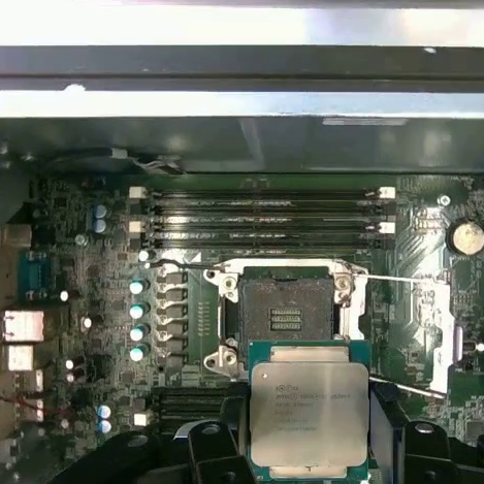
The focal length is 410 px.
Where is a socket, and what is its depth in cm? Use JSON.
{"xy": [286, 310], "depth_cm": 25.6}
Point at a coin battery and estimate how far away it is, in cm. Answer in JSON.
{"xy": [463, 237], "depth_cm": 25.4}
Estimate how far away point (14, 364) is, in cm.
23.1
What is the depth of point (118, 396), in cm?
26.0
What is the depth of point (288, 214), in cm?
25.7
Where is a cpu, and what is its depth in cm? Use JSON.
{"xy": [309, 412], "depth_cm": 14.8}
